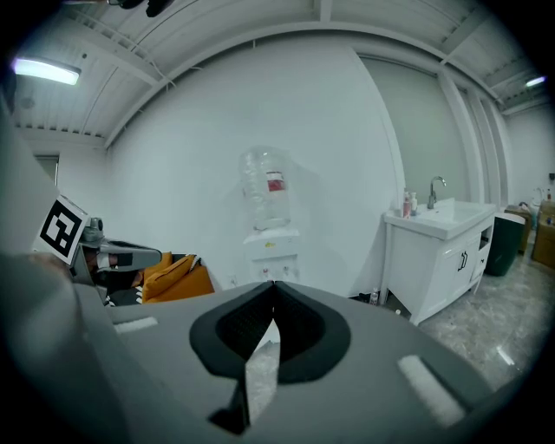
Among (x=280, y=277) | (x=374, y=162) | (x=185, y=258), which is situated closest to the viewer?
(x=280, y=277)

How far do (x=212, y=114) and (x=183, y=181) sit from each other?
0.70 m

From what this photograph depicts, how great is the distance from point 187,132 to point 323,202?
1459 mm

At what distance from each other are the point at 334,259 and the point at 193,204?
1361 mm

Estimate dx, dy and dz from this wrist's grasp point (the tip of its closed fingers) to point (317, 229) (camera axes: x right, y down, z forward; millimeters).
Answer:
(331, 41, 882)

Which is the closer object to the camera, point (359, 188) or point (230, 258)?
point (359, 188)

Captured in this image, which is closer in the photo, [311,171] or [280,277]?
[280,277]

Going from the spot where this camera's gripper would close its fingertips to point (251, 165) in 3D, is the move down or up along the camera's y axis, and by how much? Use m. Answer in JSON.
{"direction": "up", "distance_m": 0.348}

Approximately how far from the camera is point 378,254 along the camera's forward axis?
94.4 cm

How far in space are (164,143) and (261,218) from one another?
1480mm

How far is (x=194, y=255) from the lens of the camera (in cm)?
120.9

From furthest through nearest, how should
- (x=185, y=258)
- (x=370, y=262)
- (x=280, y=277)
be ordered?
(x=185, y=258) > (x=370, y=262) > (x=280, y=277)

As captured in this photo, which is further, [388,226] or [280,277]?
[388,226]

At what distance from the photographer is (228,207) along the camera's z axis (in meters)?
1.09

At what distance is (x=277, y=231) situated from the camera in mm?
756

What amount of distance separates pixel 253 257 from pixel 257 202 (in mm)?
310

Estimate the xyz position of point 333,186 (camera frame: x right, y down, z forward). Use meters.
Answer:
(0.432, -0.229, 0.930)

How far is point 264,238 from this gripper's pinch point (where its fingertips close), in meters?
0.60

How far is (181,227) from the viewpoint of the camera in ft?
3.94

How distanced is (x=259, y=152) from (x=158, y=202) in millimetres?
1370

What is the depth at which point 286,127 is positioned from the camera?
35.95 inches

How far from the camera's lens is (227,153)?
3.342ft

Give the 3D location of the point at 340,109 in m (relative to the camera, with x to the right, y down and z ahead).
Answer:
(0.524, -0.878, 0.829)

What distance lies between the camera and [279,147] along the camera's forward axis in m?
0.95

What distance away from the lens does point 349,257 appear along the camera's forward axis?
0.99 metres

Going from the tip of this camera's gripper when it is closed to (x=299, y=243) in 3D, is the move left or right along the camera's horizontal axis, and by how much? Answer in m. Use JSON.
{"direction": "right", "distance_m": 0.134}

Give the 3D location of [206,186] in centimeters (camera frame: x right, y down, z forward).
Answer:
(-62.5, -28.2, 109.0)
